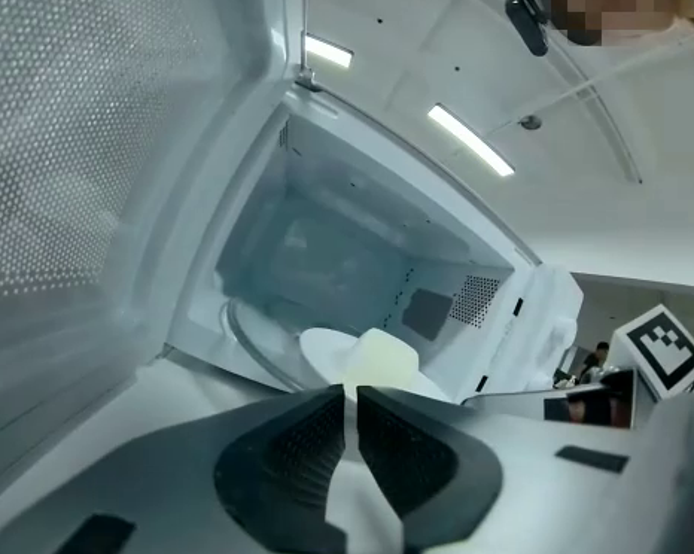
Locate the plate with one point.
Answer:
[322, 350]

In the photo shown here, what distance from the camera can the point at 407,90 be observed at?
273.3cm

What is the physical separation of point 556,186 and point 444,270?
368.4 centimetres

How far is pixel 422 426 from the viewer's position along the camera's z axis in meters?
0.065

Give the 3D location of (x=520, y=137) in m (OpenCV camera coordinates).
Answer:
(2.364, -1.908, 2.250)

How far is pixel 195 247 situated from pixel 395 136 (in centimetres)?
17.5

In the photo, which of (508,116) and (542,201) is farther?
(542,201)

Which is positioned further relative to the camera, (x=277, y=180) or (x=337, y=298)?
(x=337, y=298)

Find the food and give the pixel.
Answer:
(383, 364)

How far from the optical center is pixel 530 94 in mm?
1703

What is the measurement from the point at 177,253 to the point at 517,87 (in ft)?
11.524

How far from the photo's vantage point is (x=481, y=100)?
2227 millimetres

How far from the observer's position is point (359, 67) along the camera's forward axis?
2.658 metres

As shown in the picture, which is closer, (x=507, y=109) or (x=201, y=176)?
(x=201, y=176)

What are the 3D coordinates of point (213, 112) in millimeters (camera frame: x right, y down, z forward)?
(-67, -81, 86)

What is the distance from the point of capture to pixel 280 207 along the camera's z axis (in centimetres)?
38.1

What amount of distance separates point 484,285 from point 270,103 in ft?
0.960

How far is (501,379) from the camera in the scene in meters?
0.220

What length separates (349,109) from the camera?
15.5 centimetres
